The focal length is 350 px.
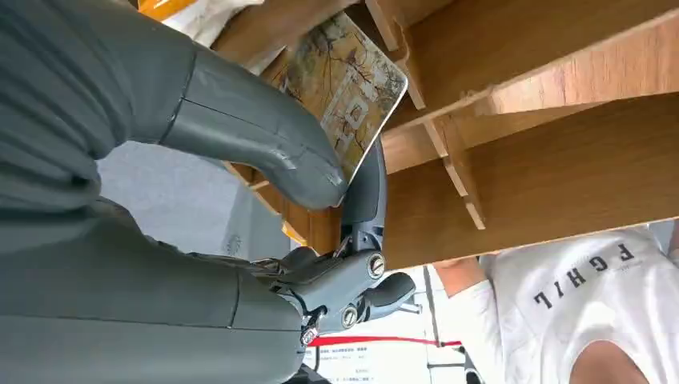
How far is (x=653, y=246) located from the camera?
0.672m

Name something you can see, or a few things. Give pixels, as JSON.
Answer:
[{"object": "card", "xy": [349, 76]}]

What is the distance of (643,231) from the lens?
27.35 inches

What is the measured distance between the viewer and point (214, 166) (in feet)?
5.959

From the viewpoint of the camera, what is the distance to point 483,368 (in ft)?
2.297

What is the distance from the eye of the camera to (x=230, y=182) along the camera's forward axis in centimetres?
196.1

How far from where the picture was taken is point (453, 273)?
742 mm
